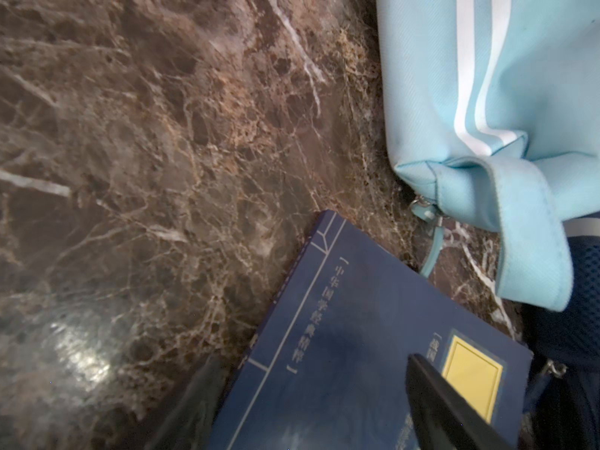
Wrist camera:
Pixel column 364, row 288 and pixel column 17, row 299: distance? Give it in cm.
Approximately 12.3 cm.
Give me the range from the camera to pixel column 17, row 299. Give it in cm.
About 8.4 cm.
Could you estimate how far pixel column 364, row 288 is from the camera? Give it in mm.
Roughly 114 mm from the viewpoint.
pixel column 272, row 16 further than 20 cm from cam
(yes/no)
No
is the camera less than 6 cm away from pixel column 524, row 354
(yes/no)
No
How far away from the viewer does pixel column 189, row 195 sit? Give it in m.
0.104 m from the camera.
